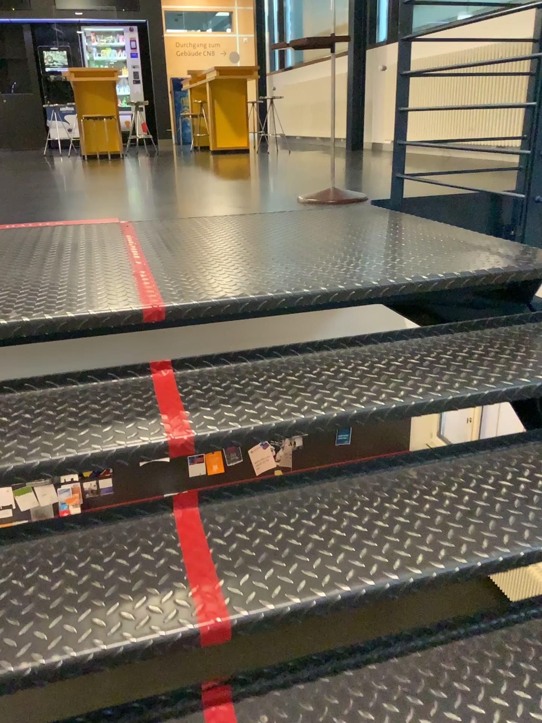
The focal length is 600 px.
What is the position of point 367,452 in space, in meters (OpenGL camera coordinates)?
(0.21, -0.21, -1.30)

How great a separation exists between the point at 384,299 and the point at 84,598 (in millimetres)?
1001

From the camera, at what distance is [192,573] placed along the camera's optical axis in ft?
3.36

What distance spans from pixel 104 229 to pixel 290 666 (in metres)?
1.66

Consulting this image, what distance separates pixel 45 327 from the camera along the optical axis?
4.24 feet

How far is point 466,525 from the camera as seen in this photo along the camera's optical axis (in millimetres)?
1133

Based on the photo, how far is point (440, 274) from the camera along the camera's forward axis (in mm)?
1550

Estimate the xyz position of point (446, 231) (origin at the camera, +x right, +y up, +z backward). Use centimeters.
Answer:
(59, 41, -200)

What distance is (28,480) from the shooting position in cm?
110

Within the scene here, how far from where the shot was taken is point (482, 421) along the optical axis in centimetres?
136

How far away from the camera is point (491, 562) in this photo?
106cm

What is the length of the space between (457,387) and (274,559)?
1.83ft

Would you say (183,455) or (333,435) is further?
(333,435)

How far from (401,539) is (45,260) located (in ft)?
4.20

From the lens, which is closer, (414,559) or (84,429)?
(414,559)

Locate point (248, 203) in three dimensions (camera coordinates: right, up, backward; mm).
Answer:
(-99, 693, -2771)

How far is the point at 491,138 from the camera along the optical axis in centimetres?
231

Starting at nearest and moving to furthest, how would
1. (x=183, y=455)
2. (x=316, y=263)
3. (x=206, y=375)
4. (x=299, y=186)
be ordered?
(x=183, y=455) → (x=206, y=375) → (x=316, y=263) → (x=299, y=186)

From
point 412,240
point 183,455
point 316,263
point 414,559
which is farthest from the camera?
point 412,240

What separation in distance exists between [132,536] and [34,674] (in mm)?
288

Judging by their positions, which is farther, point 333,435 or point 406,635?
point 333,435

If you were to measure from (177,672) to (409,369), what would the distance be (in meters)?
0.79

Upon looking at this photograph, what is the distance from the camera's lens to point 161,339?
94.8 inches
